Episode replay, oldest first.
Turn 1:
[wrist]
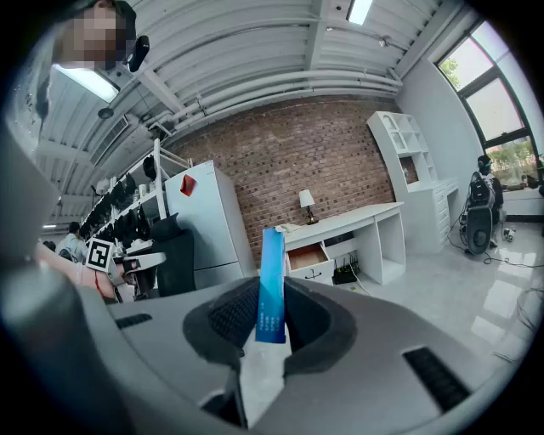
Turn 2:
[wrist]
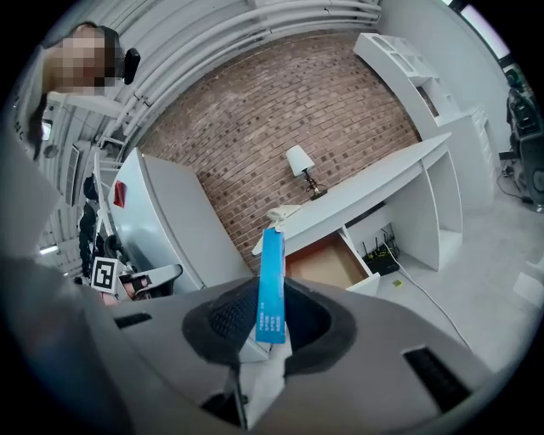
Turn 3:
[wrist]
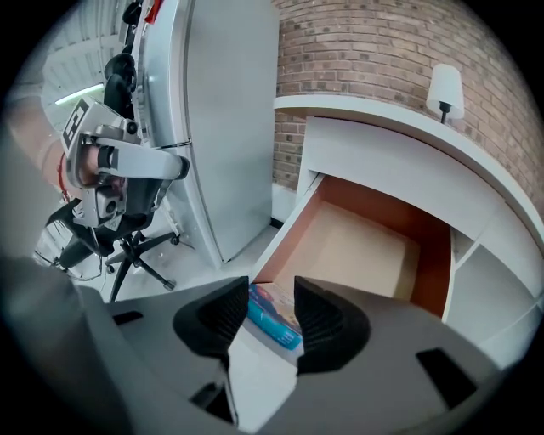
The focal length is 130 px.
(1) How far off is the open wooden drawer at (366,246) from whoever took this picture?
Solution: 23 cm
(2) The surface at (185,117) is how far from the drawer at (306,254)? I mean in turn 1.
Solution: 220 cm
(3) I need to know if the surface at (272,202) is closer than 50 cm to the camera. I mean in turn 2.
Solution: No
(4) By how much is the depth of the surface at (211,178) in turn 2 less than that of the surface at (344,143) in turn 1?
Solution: 43 cm
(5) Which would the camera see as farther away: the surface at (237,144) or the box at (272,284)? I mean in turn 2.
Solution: The surface at (237,144)
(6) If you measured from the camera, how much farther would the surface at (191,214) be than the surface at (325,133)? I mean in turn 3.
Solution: 33 cm
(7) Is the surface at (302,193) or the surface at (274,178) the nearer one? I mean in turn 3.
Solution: The surface at (302,193)
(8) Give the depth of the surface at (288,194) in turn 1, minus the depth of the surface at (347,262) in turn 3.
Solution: 129 cm
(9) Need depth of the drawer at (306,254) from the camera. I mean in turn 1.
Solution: 107 cm
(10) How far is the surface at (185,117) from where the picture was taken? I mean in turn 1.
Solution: 127 cm
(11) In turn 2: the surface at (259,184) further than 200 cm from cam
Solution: No
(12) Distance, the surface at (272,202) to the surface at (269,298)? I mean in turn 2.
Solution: 94 cm
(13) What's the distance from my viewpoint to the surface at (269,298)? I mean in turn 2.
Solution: 9 cm
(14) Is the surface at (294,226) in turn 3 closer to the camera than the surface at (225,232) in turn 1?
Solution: Yes
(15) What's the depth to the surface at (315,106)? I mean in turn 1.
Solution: 148 cm
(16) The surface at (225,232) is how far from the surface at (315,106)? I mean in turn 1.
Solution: 204 cm
